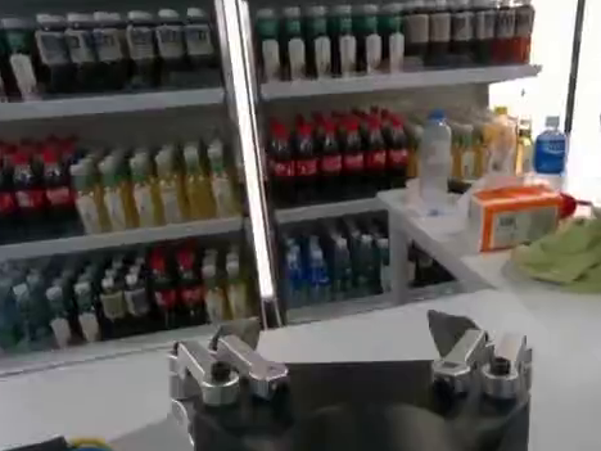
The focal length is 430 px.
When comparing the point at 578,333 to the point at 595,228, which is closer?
the point at 578,333

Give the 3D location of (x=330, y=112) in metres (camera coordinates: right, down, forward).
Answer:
(0.108, -0.394, 1.491)

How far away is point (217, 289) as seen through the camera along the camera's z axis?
1312mm

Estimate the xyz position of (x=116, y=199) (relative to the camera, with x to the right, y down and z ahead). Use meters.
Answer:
(-0.505, -0.070, 1.217)

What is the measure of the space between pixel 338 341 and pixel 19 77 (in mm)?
1092

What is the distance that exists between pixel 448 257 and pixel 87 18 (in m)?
1.07

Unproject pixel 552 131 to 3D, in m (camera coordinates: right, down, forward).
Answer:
(0.505, -0.188, 0.811)

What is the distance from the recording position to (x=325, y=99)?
1.50 m

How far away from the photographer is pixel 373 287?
1383mm

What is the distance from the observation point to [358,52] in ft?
4.05

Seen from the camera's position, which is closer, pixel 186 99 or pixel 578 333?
pixel 578 333

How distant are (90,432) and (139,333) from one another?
3.124 ft

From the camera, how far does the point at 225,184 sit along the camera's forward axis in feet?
4.07

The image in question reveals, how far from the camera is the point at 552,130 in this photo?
0.81 metres

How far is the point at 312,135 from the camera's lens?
4.203 feet

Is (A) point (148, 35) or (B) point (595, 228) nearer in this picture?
(B) point (595, 228)

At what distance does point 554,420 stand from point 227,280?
1.06 meters

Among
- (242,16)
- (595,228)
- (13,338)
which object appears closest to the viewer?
(595,228)

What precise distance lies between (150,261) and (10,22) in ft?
2.31

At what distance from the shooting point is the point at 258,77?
1173mm

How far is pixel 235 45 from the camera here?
3.381 feet

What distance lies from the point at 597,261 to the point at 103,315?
1271 millimetres

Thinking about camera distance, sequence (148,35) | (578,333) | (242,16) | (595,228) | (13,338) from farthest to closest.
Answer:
(13,338)
(148,35)
(242,16)
(595,228)
(578,333)
